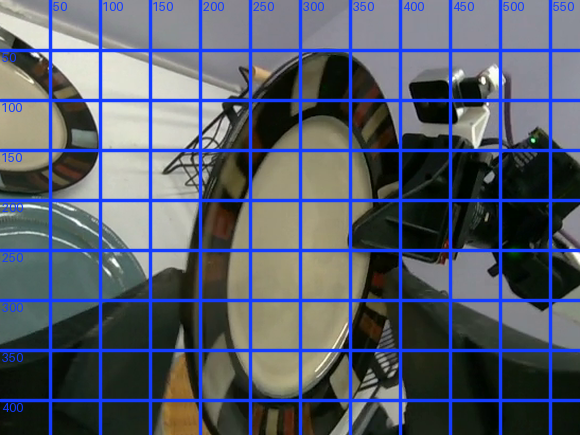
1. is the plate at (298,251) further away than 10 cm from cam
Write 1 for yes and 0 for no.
1
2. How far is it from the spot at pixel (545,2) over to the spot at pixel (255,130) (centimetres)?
83.8
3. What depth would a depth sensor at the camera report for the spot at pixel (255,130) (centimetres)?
17.4
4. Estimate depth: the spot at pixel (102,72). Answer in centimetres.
61.8
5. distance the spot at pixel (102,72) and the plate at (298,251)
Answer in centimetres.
52.4
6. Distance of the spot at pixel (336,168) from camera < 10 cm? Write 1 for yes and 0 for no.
0
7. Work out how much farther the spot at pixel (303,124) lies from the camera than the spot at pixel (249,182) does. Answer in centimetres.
3.1
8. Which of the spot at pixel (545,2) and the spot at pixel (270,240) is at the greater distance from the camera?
spot at pixel (545,2)
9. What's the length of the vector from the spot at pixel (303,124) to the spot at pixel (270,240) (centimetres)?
6.3
